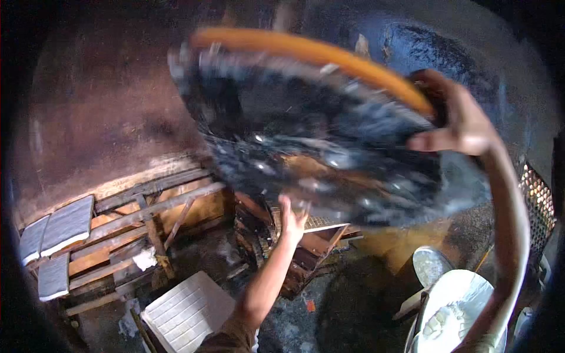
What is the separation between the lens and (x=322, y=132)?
0.694 feet

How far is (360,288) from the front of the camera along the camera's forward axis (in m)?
1.366

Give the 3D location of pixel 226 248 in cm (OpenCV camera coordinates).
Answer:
(-65.7, 73.5, 172.1)

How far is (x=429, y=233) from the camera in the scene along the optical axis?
3.800 ft

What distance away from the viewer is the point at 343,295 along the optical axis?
1.342m

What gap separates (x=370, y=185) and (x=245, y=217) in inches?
31.82

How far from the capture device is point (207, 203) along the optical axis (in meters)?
1.694

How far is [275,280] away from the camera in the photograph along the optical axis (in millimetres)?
387

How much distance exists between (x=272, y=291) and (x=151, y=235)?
0.986 metres

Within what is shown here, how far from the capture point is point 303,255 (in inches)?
29.74

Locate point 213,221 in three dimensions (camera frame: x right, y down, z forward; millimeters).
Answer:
(-829, 470, 1852)

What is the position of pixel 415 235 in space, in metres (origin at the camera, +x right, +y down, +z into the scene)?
(1.099, 0.491, 1.237)

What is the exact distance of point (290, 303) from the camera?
1238 mm

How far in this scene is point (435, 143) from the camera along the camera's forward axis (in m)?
0.136
